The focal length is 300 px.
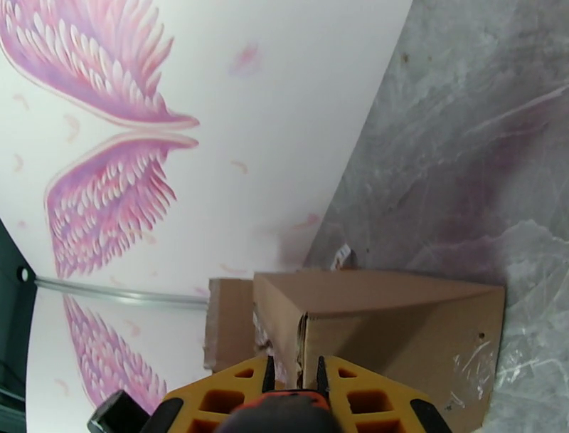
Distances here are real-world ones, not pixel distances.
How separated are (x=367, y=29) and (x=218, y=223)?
47.4 centimetres

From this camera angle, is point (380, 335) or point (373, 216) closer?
point (380, 335)

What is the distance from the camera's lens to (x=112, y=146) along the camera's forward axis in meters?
0.45

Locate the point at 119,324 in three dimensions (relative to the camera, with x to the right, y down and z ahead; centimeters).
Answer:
(-55.3, 33.6, 78.3)

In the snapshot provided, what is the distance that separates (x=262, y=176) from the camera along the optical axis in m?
0.54

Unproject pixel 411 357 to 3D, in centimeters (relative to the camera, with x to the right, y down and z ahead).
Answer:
(6.9, 8.1, 15.1)

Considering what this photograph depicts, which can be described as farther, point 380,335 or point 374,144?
point 374,144

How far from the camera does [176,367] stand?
0.75 metres

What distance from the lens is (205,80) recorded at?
0.39 meters

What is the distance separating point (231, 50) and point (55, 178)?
469 mm

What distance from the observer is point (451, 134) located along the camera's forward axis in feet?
0.85

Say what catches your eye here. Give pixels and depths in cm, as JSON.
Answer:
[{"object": "box", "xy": [398, 334], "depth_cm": 14.9}, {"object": "knife handle", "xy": [285, 410], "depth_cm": 5.2}]

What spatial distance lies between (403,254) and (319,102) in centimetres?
25.3

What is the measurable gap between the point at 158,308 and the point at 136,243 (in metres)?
0.29

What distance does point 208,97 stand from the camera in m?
0.41

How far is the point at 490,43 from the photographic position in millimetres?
186

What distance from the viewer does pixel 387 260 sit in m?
0.38

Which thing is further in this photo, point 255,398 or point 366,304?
point 366,304
